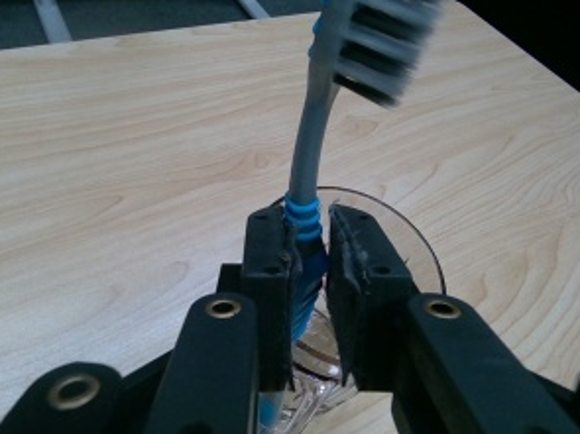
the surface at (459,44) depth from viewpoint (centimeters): 51.9
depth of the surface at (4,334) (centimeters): 20.5
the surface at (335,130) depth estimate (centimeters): 36.5
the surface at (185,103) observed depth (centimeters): 34.0
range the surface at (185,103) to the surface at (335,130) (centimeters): 12.6
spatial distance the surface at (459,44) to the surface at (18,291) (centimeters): 52.1
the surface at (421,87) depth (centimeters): 43.9
